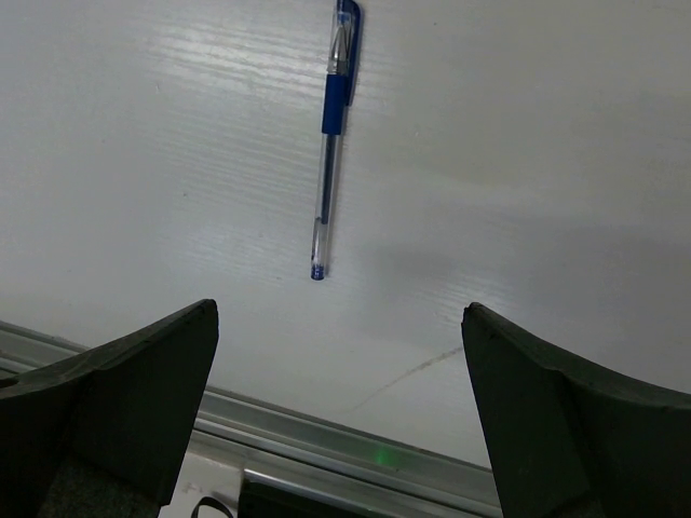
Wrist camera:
The tabletop at pixel (540,162) has a depth from the camera of 0.211 m.
Relative to the camera, the blue pen at pixel (333,140) sits at a depth of 0.225 m.
In this image, the depth of point (325,398) is roughly 0.287 m.
Comparing point (385,282) and point (478,304), the smaller distance from the camera belongs to point (478,304).
